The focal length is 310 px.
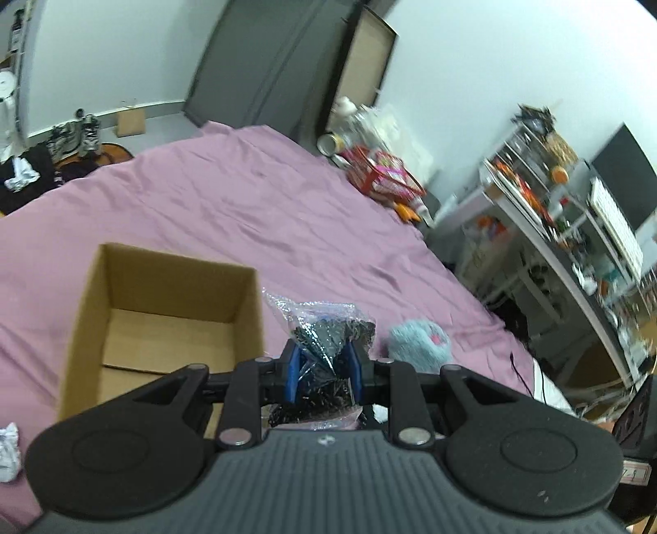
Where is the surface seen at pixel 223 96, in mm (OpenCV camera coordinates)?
(-496, -871, 1260)

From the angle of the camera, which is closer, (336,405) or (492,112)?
(336,405)

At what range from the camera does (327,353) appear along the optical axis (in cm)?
13.4

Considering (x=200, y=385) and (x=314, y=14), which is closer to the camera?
(x=200, y=385)

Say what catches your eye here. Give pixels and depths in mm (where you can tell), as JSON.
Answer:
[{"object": "pink-sheeted bed", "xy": [255, 206], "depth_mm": 470}, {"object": "cluttered desk", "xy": [546, 230]}]

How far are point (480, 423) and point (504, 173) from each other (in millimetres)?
871

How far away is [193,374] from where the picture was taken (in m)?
0.087

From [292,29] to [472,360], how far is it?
4.356 feet

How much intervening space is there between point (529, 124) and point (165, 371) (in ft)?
3.486

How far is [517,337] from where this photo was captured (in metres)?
0.961

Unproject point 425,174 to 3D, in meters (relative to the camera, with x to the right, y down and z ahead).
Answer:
(0.334, -0.331, 0.948)

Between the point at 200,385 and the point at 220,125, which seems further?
the point at 220,125

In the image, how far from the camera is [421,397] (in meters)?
0.077

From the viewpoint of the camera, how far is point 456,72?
809 mm

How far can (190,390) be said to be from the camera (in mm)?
77

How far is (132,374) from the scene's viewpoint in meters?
0.236

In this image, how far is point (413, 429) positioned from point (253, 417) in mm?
38

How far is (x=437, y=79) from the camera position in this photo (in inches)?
33.66
